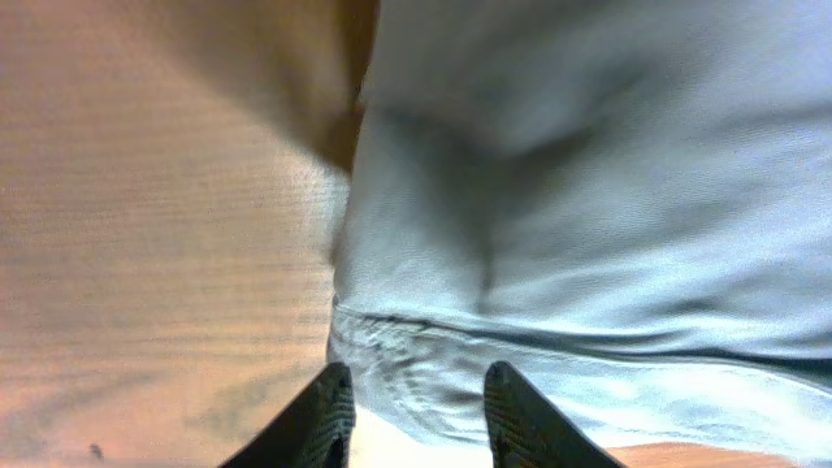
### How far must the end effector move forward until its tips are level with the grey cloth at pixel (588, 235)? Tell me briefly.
The grey cloth is 4.3 centimeters ahead.

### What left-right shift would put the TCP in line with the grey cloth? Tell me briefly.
Should be 5.2 centimeters to the right.

